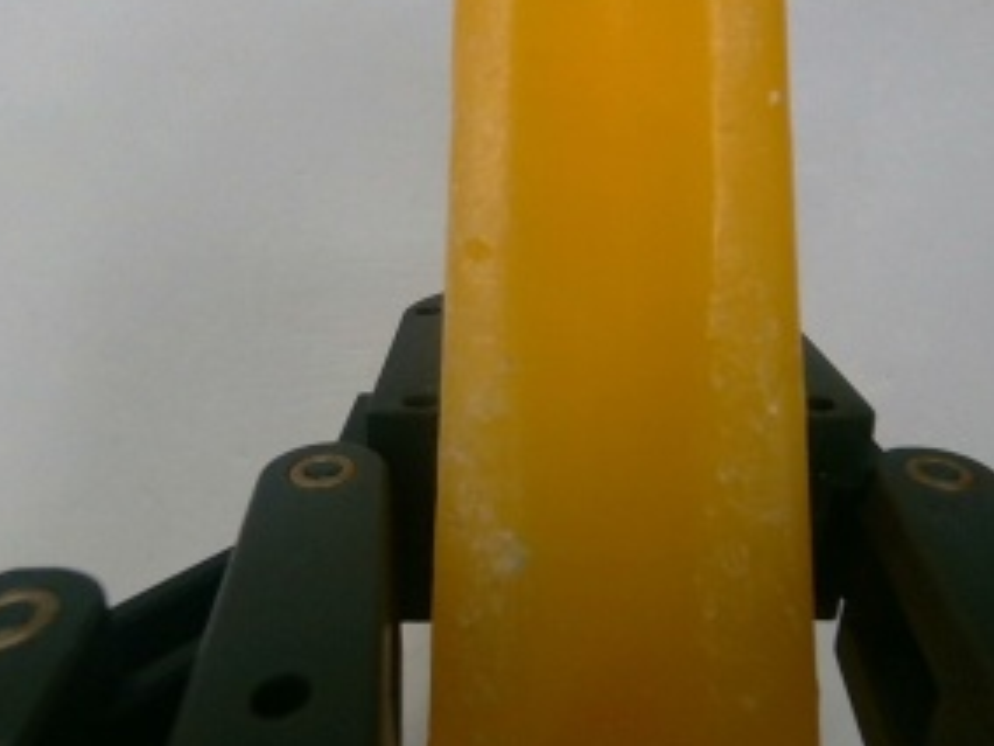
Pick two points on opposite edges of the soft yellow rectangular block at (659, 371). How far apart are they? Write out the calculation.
Real size: about 3.5 cm
Opposite edges: (446, 371), (799, 371)
Size in pixels = 799 - 446 = 353 px
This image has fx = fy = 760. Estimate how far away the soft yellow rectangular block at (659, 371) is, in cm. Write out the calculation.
Distance from the camera = focal length * real size / size in pixels = 760 * 3.5 / 353 = 7.5 cm
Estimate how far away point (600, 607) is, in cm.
7.0
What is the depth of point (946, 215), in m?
0.187
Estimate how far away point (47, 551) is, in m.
0.156
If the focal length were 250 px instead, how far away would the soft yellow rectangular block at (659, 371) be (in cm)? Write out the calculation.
Distance from the camera = focal length * real size / size in pixels = 250 * 3.5 / 353 = 2.5 cm
